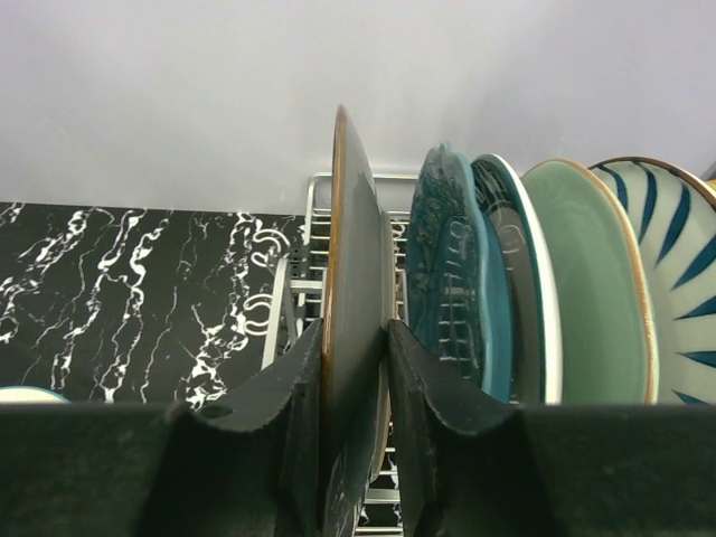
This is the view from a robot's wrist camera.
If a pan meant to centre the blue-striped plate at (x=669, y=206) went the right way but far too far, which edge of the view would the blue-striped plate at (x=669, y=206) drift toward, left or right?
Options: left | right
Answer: left
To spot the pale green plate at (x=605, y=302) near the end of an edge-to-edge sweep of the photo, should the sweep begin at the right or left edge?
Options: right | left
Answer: left
